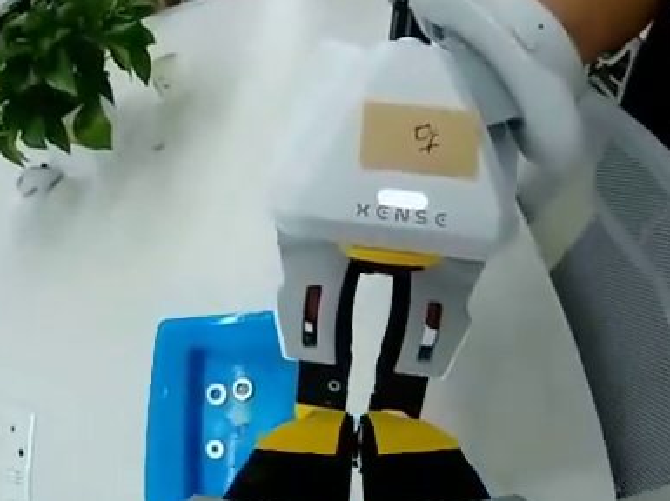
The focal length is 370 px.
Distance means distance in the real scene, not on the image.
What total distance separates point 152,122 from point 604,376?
30.50 inches

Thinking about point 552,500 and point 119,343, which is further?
point 119,343

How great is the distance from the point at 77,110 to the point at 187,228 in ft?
0.800

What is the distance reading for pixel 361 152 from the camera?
7.5 cm

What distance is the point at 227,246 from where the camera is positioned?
39.6 centimetres

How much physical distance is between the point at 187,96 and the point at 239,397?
580 millimetres

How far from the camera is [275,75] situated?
24.93 inches

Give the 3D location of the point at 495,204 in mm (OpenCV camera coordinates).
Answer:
(34, -10, 73)

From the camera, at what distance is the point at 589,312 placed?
0.328 m

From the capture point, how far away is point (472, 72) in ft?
0.252

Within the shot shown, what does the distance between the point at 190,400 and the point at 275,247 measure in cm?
18.1

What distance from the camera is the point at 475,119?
7.4 cm

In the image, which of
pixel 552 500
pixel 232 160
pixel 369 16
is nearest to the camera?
pixel 552 500

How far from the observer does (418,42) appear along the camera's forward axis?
0.261ft

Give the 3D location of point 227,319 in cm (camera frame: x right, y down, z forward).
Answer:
(-8.7, 5.5, 28.3)

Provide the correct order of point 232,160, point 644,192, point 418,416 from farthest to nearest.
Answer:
point 232,160, point 644,192, point 418,416

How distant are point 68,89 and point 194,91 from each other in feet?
1.190

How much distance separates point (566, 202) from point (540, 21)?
1.206 feet

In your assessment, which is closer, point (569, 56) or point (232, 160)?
point (569, 56)

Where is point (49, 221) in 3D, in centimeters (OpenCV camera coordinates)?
(-46.8, -4.5, 46.7)

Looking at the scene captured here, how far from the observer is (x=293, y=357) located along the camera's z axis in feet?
0.519

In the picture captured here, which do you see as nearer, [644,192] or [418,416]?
[418,416]

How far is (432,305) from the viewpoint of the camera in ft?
0.486
